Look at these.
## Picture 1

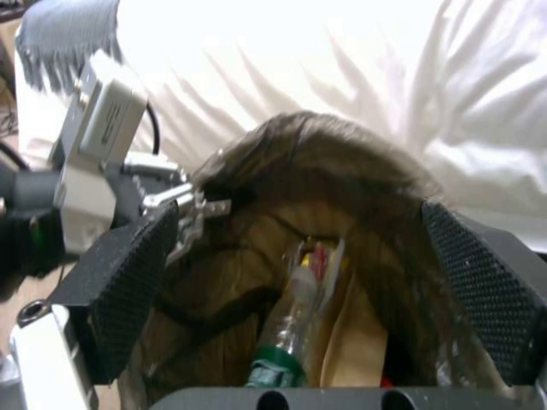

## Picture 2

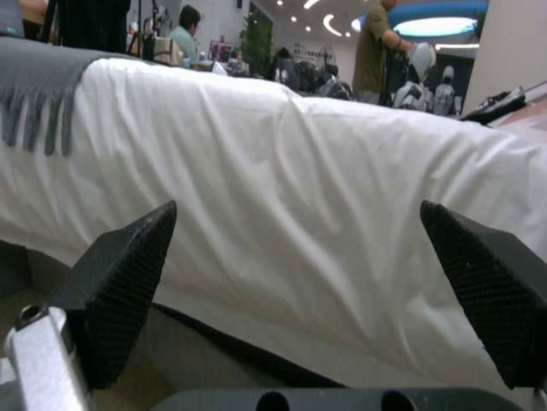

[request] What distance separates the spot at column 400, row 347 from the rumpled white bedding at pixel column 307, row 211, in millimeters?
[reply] 172 mm
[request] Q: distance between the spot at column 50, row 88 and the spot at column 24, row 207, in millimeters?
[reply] 194 mm
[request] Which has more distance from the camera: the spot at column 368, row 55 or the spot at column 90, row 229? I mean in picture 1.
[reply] the spot at column 368, row 55
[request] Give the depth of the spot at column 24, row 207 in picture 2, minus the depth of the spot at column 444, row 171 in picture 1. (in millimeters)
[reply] 204 mm
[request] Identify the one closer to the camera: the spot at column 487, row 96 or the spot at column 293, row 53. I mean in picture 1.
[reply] the spot at column 487, row 96
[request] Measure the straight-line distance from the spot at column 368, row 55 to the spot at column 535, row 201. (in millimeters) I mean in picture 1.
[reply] 221 mm
